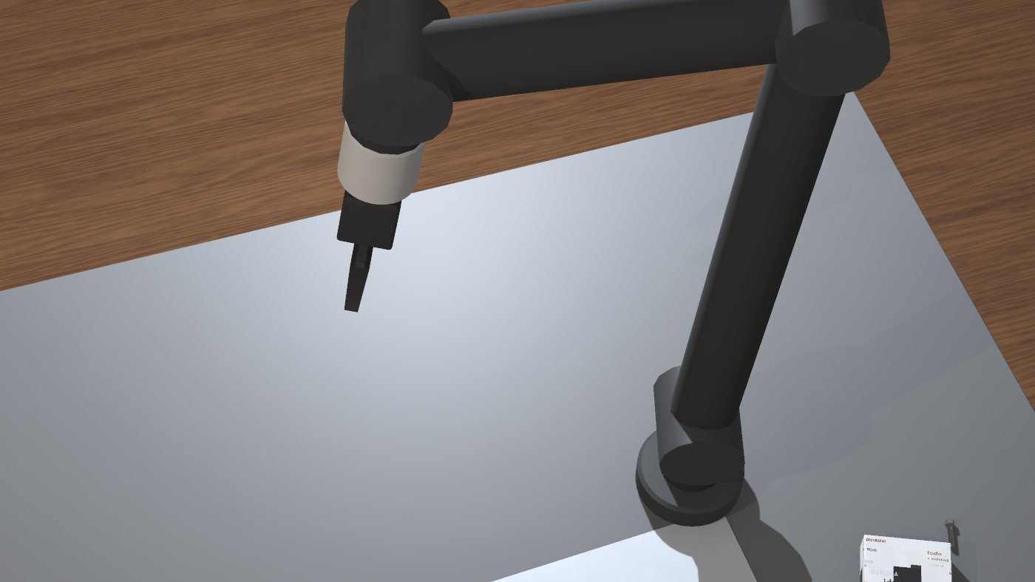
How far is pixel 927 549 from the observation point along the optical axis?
2051 mm

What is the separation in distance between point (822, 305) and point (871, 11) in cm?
81.4

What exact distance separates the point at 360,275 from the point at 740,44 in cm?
41.8

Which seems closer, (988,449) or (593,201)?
(988,449)

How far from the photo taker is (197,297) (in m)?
2.258

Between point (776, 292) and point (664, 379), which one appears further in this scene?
point (664, 379)

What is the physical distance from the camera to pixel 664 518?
208.9 cm

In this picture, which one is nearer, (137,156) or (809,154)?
(809,154)

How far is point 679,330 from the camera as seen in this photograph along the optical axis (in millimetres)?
2245

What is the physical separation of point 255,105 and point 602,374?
4.568ft

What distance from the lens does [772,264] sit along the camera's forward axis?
1.753 meters

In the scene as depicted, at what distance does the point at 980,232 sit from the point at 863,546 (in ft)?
4.395

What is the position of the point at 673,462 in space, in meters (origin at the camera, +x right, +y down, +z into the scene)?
(0.160, 0.176, 2.000)

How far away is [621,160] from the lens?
7.847 ft

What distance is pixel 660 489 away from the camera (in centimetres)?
207.9

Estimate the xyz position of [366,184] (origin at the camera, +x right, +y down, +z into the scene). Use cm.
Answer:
(-12.8, -9.0, 165.6)

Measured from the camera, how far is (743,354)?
6.136 feet

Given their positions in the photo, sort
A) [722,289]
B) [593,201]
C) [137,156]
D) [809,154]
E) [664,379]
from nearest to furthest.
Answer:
[809,154]
[722,289]
[664,379]
[593,201]
[137,156]

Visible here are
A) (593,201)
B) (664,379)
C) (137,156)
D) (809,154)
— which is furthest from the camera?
(137,156)

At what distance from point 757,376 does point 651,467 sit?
19.6 centimetres

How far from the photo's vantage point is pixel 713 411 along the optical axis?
6.395 feet

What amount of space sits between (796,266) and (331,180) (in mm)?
1213

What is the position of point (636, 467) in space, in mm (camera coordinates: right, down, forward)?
(128, 190, 2103)
